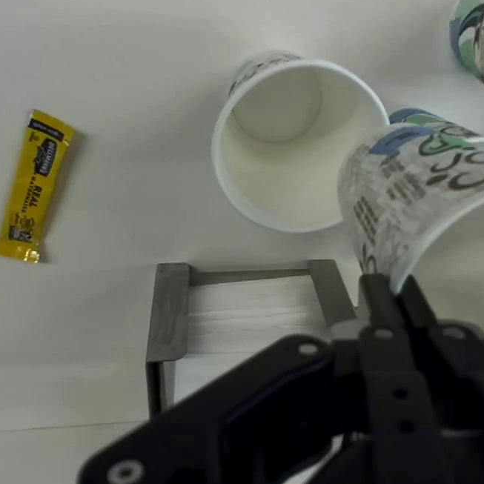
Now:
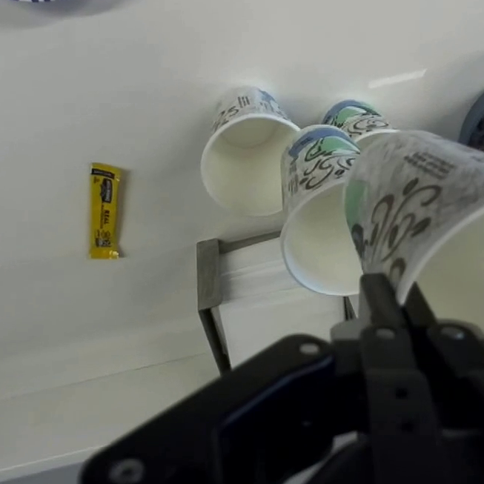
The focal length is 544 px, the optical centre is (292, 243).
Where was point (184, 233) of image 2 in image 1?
[145, 244]
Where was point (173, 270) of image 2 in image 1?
[115, 295]
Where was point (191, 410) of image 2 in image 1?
on the gripper
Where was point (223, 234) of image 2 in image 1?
[196, 259]
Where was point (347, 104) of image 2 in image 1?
[415, 111]
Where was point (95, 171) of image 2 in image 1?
[34, 124]
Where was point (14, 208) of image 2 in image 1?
out of view
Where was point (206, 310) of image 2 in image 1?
[155, 364]
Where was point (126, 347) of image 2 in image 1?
[20, 393]
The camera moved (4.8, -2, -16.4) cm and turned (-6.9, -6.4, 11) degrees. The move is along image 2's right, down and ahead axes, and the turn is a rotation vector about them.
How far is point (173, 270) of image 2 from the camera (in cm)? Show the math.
In image 1: (115, 295)
Lens distortion: small
Corrected for the turn = (115, 295) rotated by (6.9, 6.4, -11) degrees = (187, 255)
Disparity in y = 255 - 270 = -15 px
Pixels from centre = 255 - 243 = 12 px
Depth = (focal length · move down - pixels from centre · move ahead) / disparity = (544 · (-2) - 12 · (-16.4)) / (-15) = (-1088 - (-196.8)) / (-15) = -891.2 / (-15) = 59.4 cm
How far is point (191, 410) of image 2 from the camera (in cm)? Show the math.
In image 1: it moves with the camera, so can't triangulate
Estimated depth ≈ 10.0 cm
